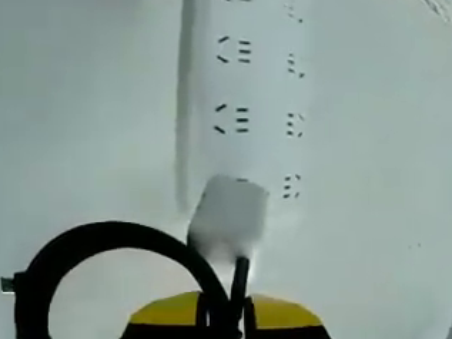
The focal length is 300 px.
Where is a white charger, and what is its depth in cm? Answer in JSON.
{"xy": [231, 212], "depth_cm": 15.1}
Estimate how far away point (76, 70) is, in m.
0.164
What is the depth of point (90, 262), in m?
0.181
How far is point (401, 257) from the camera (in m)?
0.415
